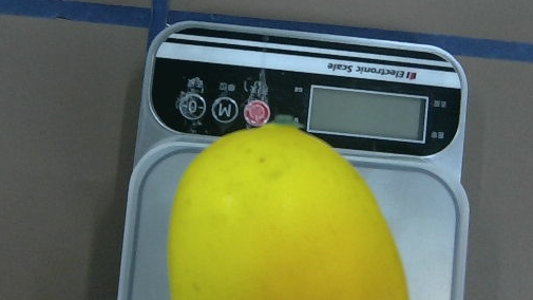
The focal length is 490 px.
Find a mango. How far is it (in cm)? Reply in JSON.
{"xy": [284, 255], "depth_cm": 11.9}
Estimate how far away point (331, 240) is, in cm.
12.3
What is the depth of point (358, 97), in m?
0.219
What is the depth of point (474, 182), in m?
0.242
